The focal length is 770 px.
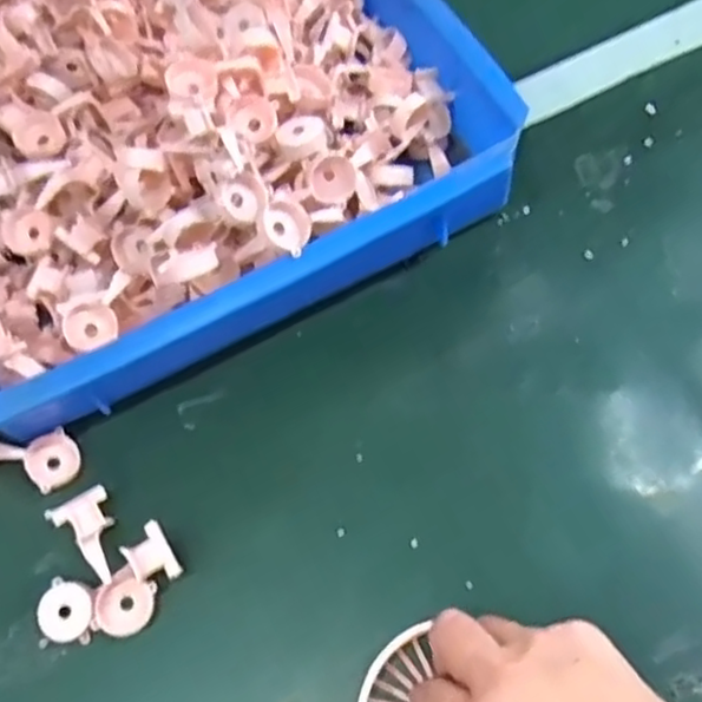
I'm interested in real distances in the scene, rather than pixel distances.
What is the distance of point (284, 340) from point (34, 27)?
24.7 centimetres

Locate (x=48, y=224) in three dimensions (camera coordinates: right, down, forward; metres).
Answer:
(-0.180, -0.077, 0.462)

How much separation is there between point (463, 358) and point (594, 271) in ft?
0.33

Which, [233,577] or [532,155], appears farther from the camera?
[532,155]

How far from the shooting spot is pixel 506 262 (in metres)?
0.49

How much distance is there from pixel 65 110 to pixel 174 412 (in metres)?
0.19

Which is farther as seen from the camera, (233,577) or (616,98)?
(616,98)

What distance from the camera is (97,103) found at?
47.0 cm

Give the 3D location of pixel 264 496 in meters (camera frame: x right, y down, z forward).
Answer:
(-0.050, 0.084, 0.464)

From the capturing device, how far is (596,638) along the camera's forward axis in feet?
1.08

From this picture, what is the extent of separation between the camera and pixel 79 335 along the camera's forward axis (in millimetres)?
432

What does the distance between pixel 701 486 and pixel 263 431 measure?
9.82 inches

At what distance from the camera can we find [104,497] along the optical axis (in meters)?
0.44

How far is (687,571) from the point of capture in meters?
0.41

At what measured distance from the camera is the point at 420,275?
49.0 cm

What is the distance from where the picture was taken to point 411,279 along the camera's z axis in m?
0.49

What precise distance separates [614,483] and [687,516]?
0.04 m

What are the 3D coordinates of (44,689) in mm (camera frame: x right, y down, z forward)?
(-159, 174, 418)

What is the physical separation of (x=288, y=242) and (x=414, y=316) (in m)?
0.10

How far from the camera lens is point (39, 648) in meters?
0.42
